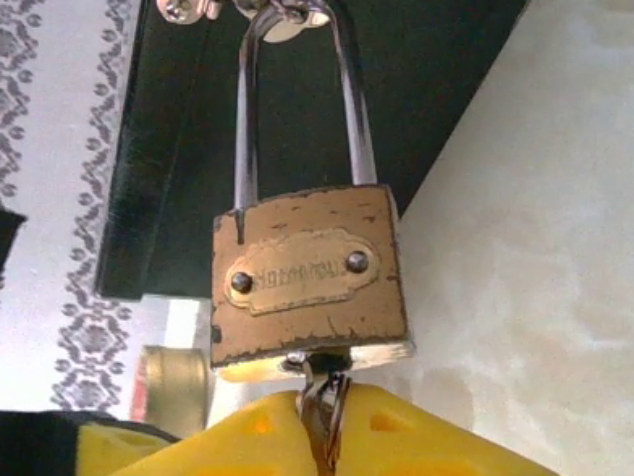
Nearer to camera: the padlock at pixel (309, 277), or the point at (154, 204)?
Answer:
The padlock at pixel (309, 277) is closest.
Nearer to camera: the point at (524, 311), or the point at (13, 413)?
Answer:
The point at (524, 311) is closest.
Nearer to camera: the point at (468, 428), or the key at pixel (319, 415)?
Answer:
The key at pixel (319, 415) is closest.
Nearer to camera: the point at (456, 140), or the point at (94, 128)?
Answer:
The point at (456, 140) is closest.
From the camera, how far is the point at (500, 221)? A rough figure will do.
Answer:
It's 0.15 meters away.
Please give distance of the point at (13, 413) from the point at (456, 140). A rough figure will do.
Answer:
I get 0.14 meters.
